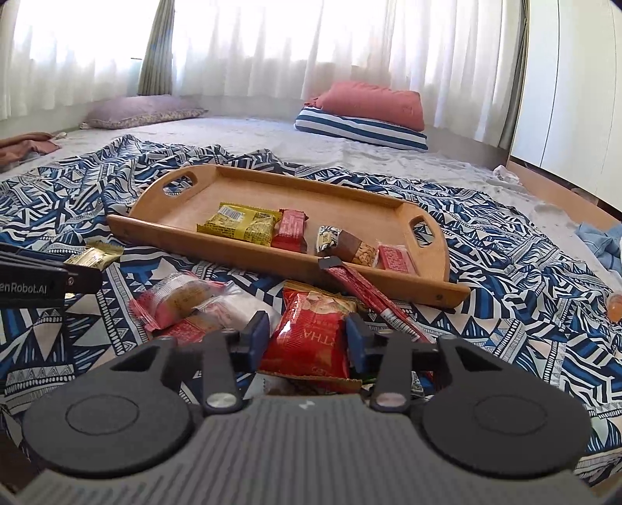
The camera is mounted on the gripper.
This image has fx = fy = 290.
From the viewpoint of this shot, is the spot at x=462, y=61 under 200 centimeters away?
Yes.
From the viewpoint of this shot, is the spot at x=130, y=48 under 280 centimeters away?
Yes.
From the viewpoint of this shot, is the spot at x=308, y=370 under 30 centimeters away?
Yes.
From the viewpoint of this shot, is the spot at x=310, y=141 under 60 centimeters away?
No.
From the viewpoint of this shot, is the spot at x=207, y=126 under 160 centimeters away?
Yes.
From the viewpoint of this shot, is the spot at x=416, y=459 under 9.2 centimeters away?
Yes.
